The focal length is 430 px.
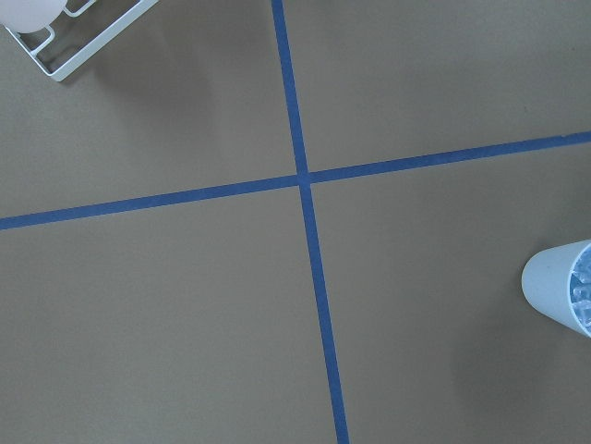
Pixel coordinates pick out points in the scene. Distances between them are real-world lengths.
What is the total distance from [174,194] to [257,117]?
0.100 m

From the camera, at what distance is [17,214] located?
1.252ft

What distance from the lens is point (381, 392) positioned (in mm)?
373

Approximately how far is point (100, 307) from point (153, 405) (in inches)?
3.84

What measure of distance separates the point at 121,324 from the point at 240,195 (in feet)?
0.504

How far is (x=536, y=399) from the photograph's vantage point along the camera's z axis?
372mm

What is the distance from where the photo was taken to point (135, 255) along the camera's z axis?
1.244 ft

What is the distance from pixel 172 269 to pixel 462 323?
258mm

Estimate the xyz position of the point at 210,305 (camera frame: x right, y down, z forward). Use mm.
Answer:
(-75, 71, 377)

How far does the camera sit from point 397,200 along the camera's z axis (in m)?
0.380

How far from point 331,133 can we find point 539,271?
206mm

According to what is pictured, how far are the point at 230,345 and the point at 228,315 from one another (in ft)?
0.084

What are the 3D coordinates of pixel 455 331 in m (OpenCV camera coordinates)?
(0.139, 0.093, 0.375)

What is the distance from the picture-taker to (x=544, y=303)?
0.343 metres

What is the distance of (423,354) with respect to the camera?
0.374m

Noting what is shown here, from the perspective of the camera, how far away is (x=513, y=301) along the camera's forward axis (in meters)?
0.376

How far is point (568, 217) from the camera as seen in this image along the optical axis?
14.91 inches

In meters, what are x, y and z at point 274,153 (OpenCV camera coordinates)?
(-0.019, -0.064, 0.382)
